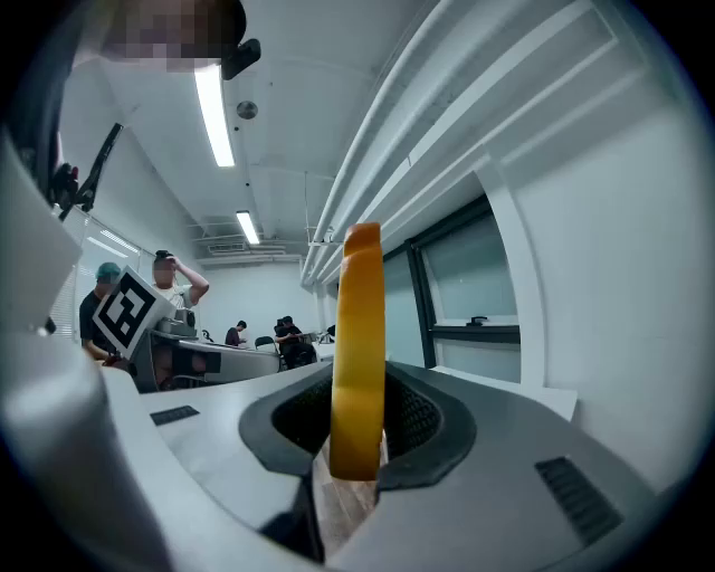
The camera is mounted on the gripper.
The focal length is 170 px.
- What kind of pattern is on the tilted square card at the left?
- It has a blocky black-and-white pattern like a printed visual marker.
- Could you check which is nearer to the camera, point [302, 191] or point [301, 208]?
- point [302, 191]
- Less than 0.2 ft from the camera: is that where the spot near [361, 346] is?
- nope
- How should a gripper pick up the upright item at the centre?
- Grip its sides gently and keep it steady.
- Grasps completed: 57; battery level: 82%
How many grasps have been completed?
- 57 grasps
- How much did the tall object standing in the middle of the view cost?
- The photo can't show what it cost, so I can't tell.
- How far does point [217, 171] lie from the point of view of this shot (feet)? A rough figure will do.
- approximately 6 ft
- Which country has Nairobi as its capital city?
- Nairobi is the capital of Kenya.
